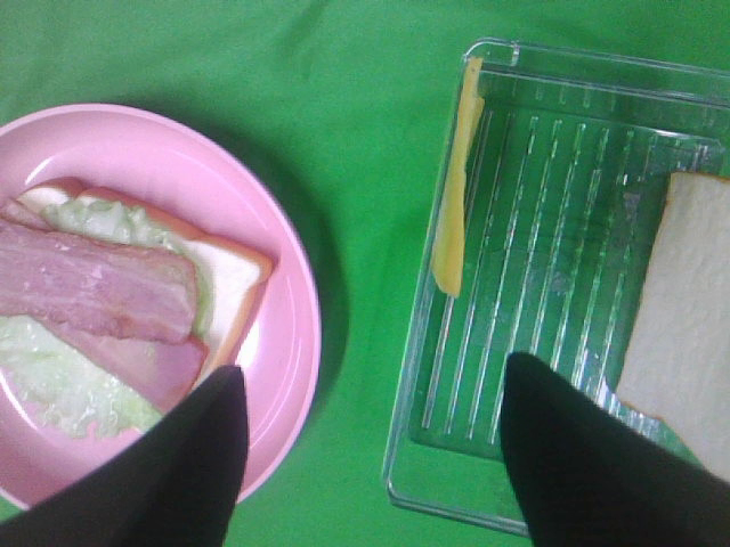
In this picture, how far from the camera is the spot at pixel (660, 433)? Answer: That's 27.0 centimetres.
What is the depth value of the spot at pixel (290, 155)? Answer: Estimated at 28.8 centimetres.
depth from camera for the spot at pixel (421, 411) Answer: Approximately 29.2 centimetres.
